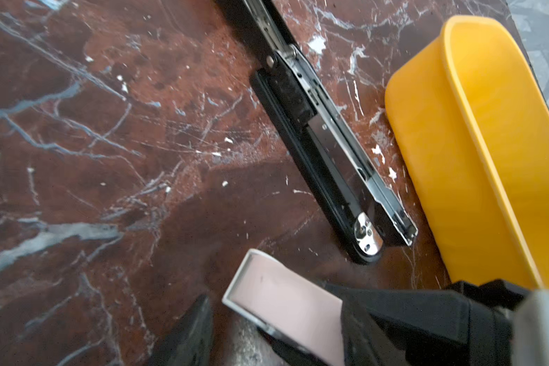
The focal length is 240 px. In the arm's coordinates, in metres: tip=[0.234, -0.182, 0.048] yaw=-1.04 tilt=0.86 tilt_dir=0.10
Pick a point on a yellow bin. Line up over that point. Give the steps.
Yellow bin: pixel (486, 182)
Going straight down, the gripper lands at: (262, 303)
Gap right in the picture ≈ 0.148 m
Gap up in the picture ≈ 0.060 m
Picture right, in the arm's axes = (cos(yaw), sin(yaw)) = (cos(-1.04), sin(-1.04)) = (0.506, -0.862)
Picture up, in the arm's axes = (-sin(yaw), cos(yaw)) = (0.862, 0.506)
Move = gap right × picture right + gap up × picture up = 0.148 × (0.506, -0.862) + 0.060 × (0.862, 0.506) = (0.127, -0.097) m
Target = tip + move = (0.234, -0.182) + (0.127, -0.097) = (0.361, -0.279) m
Length of the move = √(0.127² + (-0.097)²) = 0.160 m
Lined up to begin with (within 0.02 m)? 0.160 ≥ 0.02, so no
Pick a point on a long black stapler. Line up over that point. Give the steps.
Long black stapler: pixel (322, 138)
Going straight down, the gripper lands at: (262, 303)
Gap right in the picture ≈ 0.044 m
Gap up in the picture ≈ 0.084 m
Picture right, in the arm's axes = (cos(yaw), sin(yaw)) = (cos(-1.04), sin(-1.04)) = (0.506, -0.862)
Picture up, in the arm's axes = (-sin(yaw), cos(yaw)) = (0.862, 0.506)
Move = gap right × picture right + gap up × picture up = 0.044 × (0.506, -0.862) + 0.084 × (0.862, 0.506) = (0.095, 0.005) m
Target = tip + move = (0.234, -0.182) + (0.095, 0.005) = (0.329, -0.177) m
Length of the move = √(0.095² + 0.005²) = 0.095 m
Lined up to begin with (within 0.02 m)? 0.095 ≥ 0.02, so no
